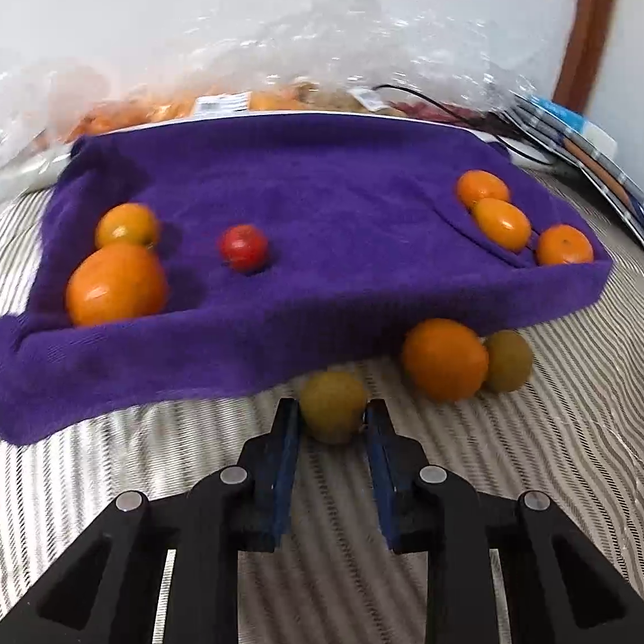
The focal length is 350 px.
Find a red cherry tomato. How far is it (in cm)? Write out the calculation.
Position in the image: (244, 247)
Opposite edges: (227, 264), (262, 233)
Span in the image = sqrt((262 - 227)**2 + (264 - 233)**2) = 47 px
Actual span ~ 2.2 cm
Distance from the camera = focal length * actual span / span in the image = 350 * 2.2 / 47 = 16.4 cm
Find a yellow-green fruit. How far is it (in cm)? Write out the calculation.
Position in the image: (332, 407)
Opposite edges: (322, 442), (340, 368)
Span in the image = sqrt((340 - 322)**2 + (442 - 368)**2) = 76 px
Actual span ~ 2.7 cm
Distance from the camera = focal length * actual span / span in the image = 350 * 2.7 / 76 = 12.4 cm
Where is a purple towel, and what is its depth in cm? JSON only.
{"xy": [325, 223], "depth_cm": 20.1}
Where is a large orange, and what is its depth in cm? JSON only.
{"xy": [117, 284], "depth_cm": 11.1}
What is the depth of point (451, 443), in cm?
12.8
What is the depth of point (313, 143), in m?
0.262
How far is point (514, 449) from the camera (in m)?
0.128
